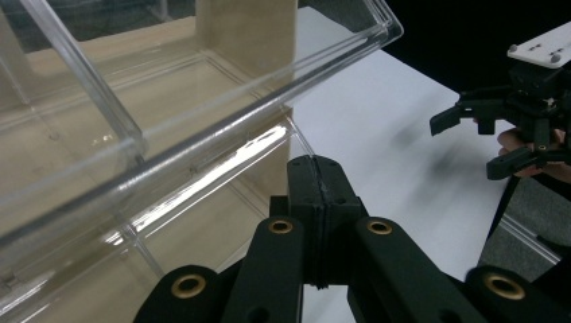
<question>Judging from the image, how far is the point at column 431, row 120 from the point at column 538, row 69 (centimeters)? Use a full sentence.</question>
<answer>In the real scene, the point at column 431, row 120 and the point at column 538, row 69 are separated by 10.9 cm, point to point.</answer>
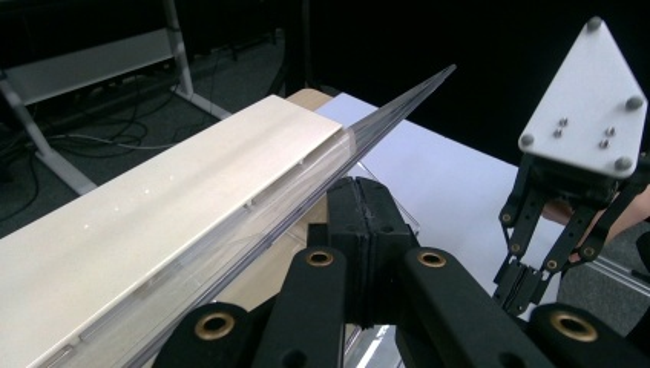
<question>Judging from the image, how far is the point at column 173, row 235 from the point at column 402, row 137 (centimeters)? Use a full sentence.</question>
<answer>In the real scene, the point at column 173, row 235 and the point at column 402, row 137 are separated by 56.9 cm, point to point.</answer>
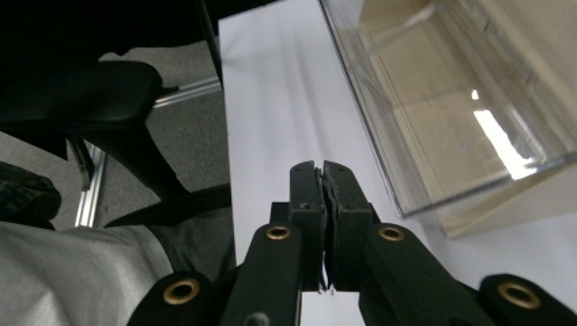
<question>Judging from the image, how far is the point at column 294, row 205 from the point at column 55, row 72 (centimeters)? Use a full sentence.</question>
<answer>In the real scene, the point at column 294, row 205 and the point at column 55, row 72 are separated by 43.9 cm, point to point.</answer>
